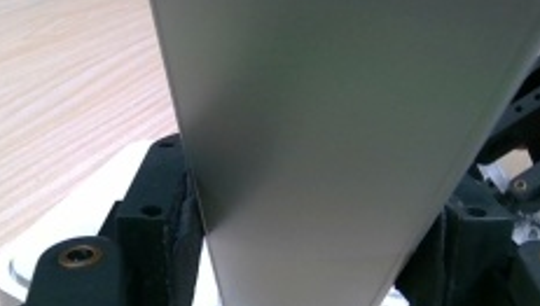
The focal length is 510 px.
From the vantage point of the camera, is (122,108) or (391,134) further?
(122,108)

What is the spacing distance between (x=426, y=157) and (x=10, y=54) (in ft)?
1.228

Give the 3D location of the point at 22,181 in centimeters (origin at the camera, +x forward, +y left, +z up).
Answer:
(27.0, 13.4, -1.5)

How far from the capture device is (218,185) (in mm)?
85

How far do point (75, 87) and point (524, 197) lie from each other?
0.278 meters

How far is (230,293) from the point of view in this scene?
13.5 cm

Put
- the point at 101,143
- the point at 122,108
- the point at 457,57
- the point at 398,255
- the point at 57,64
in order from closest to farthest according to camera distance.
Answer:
the point at 457,57, the point at 398,255, the point at 101,143, the point at 122,108, the point at 57,64

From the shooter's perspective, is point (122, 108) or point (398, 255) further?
point (122, 108)

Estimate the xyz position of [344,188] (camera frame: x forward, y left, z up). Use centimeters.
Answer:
(7.2, -1.0, -0.5)

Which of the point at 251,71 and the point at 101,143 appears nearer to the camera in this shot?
the point at 251,71

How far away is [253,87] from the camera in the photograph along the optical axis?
0.063 metres

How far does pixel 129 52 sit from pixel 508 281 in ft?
1.168

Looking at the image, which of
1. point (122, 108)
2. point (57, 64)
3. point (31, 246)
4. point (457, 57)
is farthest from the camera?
point (57, 64)

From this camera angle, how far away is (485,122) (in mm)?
54

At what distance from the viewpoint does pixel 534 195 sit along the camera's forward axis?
221mm

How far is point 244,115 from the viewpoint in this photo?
0.068 metres

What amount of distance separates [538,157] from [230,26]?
247 millimetres

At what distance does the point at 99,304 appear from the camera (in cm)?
6.1

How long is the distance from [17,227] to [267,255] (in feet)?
0.637

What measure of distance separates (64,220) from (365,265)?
20.2 centimetres

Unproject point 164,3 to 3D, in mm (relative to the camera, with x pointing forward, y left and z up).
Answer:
(58, 12, 17)

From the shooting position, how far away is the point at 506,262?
0.261 ft

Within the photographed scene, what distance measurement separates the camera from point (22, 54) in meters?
0.365
